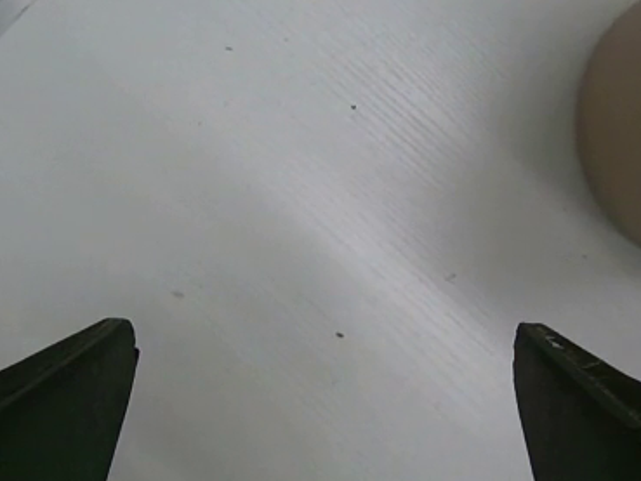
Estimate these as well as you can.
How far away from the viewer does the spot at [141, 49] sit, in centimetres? 35.9 cm.
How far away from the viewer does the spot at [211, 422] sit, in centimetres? 35.6 cm.
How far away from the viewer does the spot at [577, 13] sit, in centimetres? 36.9 cm.
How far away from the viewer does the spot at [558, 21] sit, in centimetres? 36.9 cm.
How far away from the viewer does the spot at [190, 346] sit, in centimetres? 35.6 cm.
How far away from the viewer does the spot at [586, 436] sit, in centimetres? 10.1 cm.
